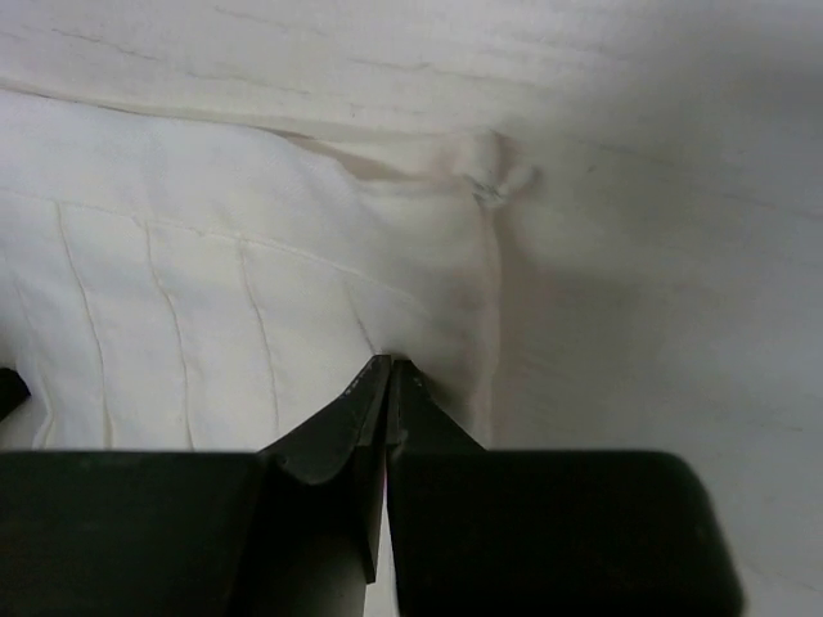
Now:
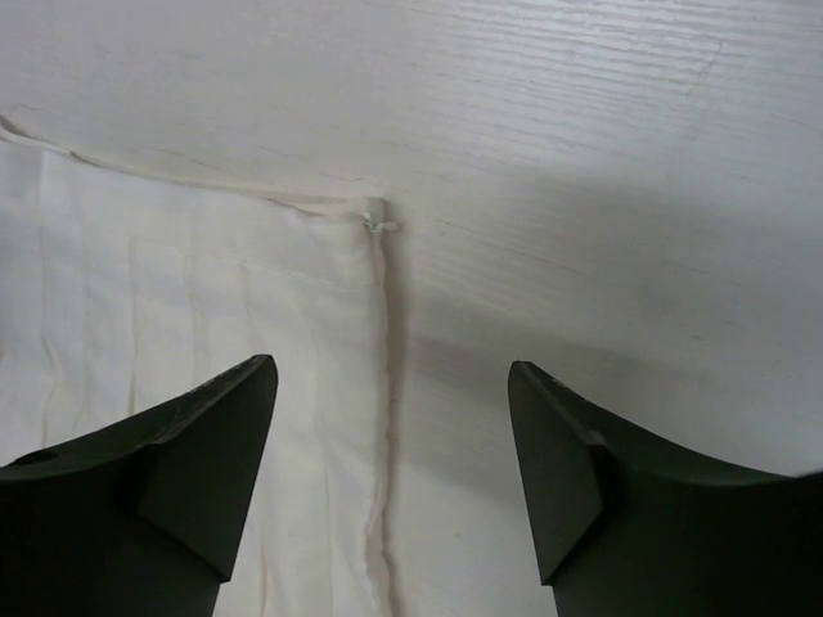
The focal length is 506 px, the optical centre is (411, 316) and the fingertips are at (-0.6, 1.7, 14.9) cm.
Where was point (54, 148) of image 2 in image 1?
out of view
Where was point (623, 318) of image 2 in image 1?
out of view
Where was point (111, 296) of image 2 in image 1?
[47, 291]
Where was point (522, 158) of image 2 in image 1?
out of view
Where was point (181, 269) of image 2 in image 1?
[144, 250]
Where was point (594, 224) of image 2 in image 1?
out of view
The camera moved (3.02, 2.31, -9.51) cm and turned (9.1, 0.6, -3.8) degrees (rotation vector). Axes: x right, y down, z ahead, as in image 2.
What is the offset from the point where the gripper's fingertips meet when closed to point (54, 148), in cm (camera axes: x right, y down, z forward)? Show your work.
Same point in image 1: out of view, so can't triangulate
Depth ≈ 27.2 cm
Right of the camera ≈ -19.5 cm
Down from the camera ≈ -9.2 cm
From the fingertips = (right, down, depth) - fingertips = (-19.5, -9.2, 27.2) - (-0.6, 1.7, 14.9) = (-18.9, -10.9, 12.3) cm
Between the fingers? no
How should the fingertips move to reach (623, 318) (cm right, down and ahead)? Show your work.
Same point in image 1: out of view, so can't triangulate
Depth ≈ 18.3 cm
Right of the camera = (x - centre x) * depth / focal length = (623 - 411) * 18.3 / 506 = 7.7 cm
Down from the camera = (y - centre y) * depth / focal length = (318 - 316) * 18.3 / 506 = 0.1 cm
From the fingertips = (right, down, depth) - fingertips = (7.7, 0.1, 18.3) - (-0.6, 1.7, 14.9) = (8.3, -1.6, 3.4) cm
Between the fingers? no
